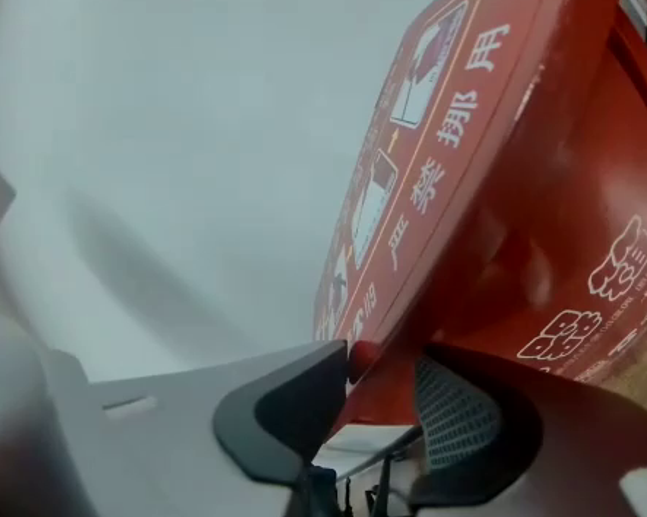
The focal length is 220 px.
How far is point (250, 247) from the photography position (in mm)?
318

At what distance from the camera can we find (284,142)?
24.5cm

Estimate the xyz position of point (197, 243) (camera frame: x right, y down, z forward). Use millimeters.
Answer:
(-188, -21, 323)

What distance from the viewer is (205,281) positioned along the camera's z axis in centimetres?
36.1

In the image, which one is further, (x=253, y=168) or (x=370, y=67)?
(x=253, y=168)

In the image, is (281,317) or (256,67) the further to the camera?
(281,317)

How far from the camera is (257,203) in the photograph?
283mm

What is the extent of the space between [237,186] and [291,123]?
0.103 meters

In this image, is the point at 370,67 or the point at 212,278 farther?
the point at 212,278

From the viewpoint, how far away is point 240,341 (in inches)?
16.91

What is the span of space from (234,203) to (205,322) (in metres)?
0.254

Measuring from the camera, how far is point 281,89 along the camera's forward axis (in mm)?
215

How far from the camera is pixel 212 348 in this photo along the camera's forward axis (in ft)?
1.493

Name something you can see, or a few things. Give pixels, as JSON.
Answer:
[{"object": "lid", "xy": [497, 92]}]

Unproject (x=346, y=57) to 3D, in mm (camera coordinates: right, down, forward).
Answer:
(13, -220, 190)

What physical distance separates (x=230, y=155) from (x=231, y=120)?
0.137ft

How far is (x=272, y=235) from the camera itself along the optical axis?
305 millimetres

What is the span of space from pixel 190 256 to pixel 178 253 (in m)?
0.022
